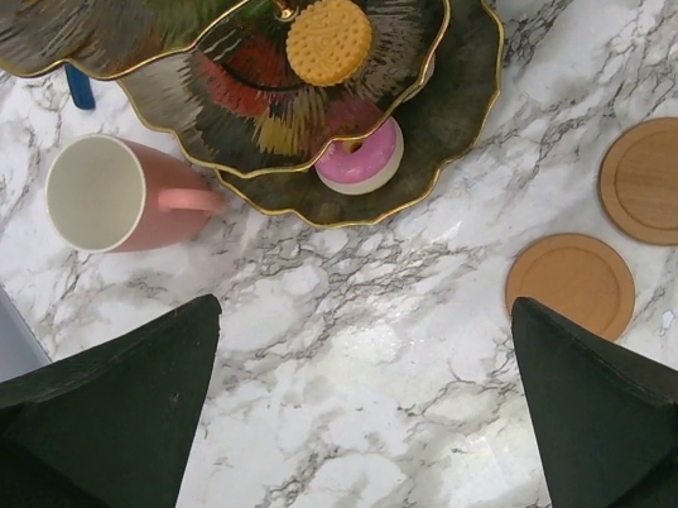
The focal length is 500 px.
If the goal is alignment with the round yellow cookie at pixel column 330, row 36, is the correct sideways move for the gripper right or left? Answer: Left.
Would the gripper's fingertips be short of the round yellow cookie after a 5in push forward? Answer: Yes.
